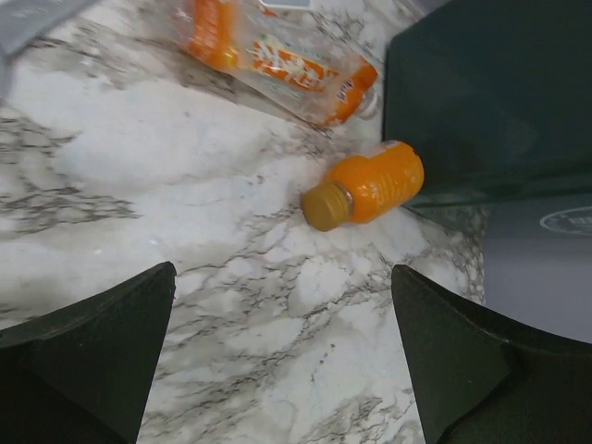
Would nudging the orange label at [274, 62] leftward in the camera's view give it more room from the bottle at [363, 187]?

Yes

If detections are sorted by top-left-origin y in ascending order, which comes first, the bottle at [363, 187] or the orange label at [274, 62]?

The orange label

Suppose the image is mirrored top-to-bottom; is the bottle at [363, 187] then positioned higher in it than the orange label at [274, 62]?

Yes

